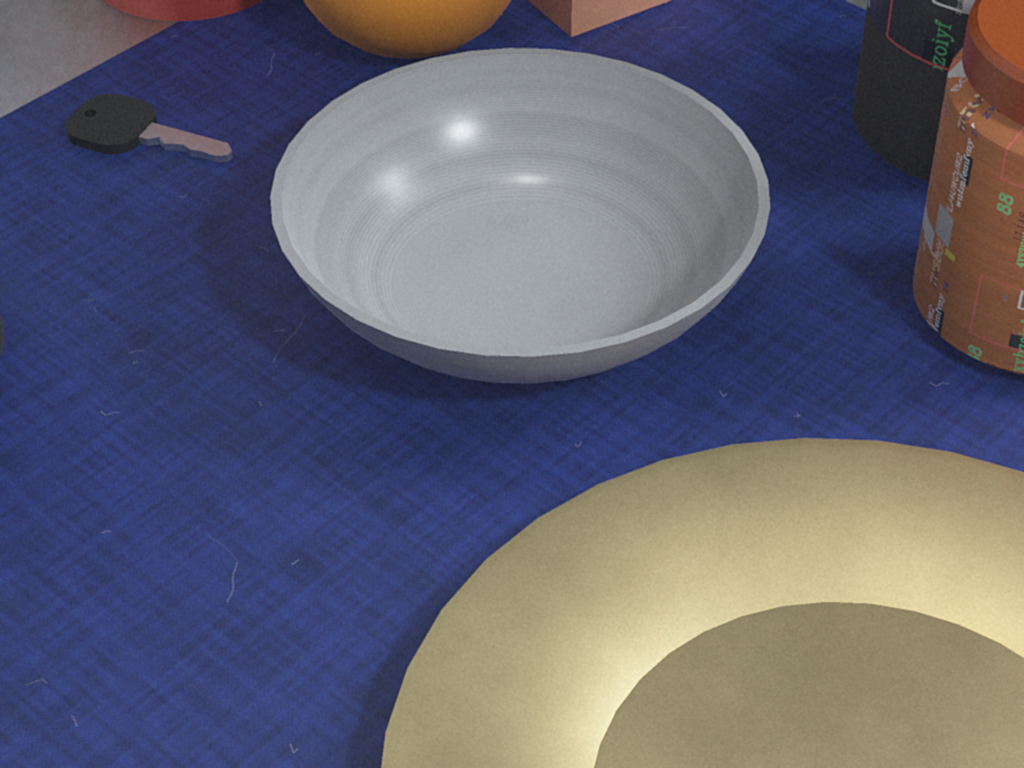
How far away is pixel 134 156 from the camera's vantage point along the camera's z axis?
24.48 inches

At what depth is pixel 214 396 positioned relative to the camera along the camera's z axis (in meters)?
0.543

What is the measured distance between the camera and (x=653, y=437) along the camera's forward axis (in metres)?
0.531

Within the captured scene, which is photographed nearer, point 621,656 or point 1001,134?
point 621,656

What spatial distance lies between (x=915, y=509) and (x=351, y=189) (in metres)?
0.189

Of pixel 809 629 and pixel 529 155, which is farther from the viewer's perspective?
pixel 529 155

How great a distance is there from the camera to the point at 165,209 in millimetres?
603

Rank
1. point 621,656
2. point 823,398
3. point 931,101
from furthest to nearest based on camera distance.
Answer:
point 931,101 > point 823,398 > point 621,656

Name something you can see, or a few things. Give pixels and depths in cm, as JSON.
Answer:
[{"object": "bowl", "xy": [520, 212], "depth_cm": 59.4}]

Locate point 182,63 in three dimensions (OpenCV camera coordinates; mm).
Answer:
(-108, -105, 658)

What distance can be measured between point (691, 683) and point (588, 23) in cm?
27.6

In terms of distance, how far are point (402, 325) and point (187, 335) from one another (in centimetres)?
6.1

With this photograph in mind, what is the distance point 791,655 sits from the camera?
472 mm

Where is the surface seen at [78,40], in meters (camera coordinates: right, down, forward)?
(-0.144, -0.114, 0.669)

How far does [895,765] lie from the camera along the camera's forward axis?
44.9cm

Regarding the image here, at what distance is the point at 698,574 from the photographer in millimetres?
484

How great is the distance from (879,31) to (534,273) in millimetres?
128

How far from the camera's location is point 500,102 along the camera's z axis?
0.600 m
